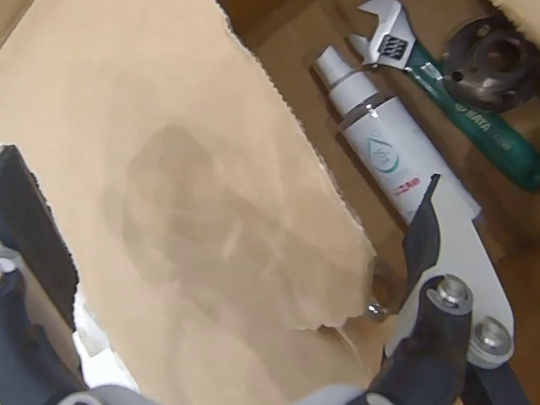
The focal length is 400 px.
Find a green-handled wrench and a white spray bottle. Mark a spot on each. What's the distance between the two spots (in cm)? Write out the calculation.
Green-handled wrench: at (395, 46), depth: about 25.2 cm
White spray bottle: at (376, 126), depth: about 23.6 cm
Offset across the image: about 5.6 cm
Depth offset = 25.2 - 23.6 = 1.6 cm
Total distance = sqrt(offset across the image^2 + depth offset^2) = sqrt(5.6^2 + 1.6^2) = 5.8 cm
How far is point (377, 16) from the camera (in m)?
0.26
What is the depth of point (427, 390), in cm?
6.5
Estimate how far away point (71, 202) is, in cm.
16.8
